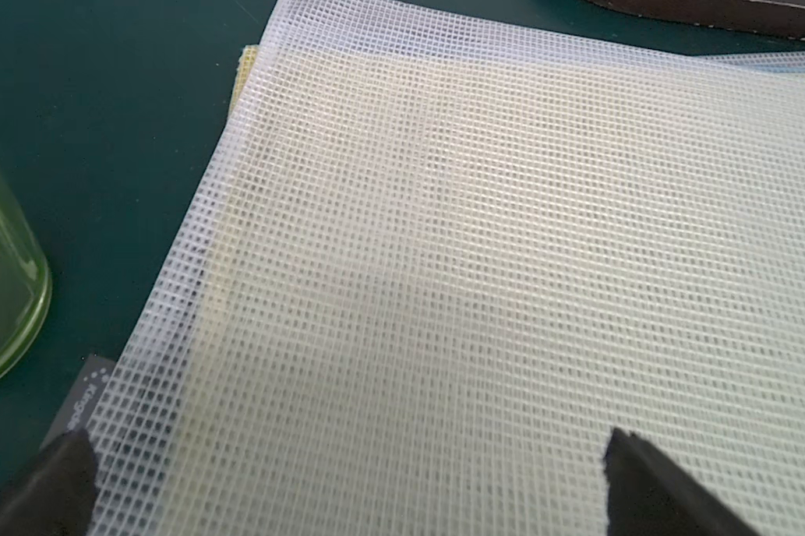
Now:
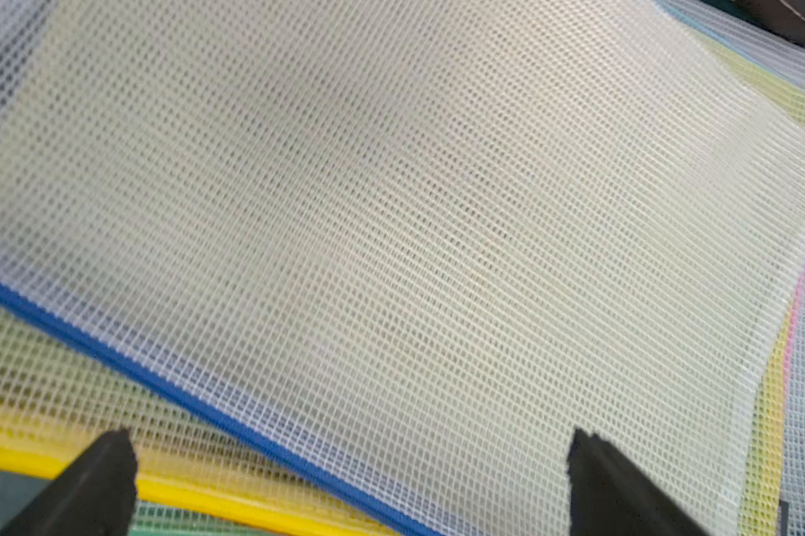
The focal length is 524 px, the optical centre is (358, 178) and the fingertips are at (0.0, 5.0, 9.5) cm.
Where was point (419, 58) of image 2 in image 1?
[559, 206]
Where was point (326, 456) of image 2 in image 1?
out of view
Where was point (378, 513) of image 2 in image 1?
out of view
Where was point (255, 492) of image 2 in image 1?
out of view
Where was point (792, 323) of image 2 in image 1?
out of view
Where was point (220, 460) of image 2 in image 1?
out of view
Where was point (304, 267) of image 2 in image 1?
[529, 481]
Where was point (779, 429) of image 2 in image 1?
out of view
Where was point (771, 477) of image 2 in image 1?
out of view
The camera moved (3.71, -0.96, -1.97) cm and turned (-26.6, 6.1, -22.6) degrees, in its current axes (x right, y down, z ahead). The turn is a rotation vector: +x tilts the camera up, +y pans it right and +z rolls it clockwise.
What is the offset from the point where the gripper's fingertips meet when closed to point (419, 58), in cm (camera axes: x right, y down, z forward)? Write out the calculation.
In image 1: (559, 206)
Lens distortion: small
Without the rotation = (559, 206) rotated by (26.6, -6.1, 22.6) degrees = (529, 29)
Parallax in x = 529 - 419 = 110 px
Pixels from centre = 529 - 358 = 171 px
Depth = (focal length · move right - pixels from centre · move ahead) / parallax = (524 · 3.71 - 171 · (-1.97)) / 110 = (1944.04 - (-336.87)) / 110 = 2280.91 / 110 = 20.7 cm
Right of the camera ≈ 2.4 cm
Down from the camera ≈ -4.4 cm
From the fingertips = (right, down, depth) - fingertips = (2.4, -4.4, 20.7) - (0.0, 5.0, 9.5) = (2.4, -9.4, 11.2) cm
Between the fingers? no
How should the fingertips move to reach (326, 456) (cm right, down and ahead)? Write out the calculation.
In image 1: out of view, so can't triangulate
Depth ≈ 17.7 cm
Right of the camera ≈ -1.1 cm
Down from the camera ≈ 8.8 cm
From the fingertips = (right, down, depth) - fingertips = (-1.1, 8.8, 17.7) - (0.0, 5.0, 9.5) = (-1.1, 3.8, 8.2) cm
Between the fingers? no
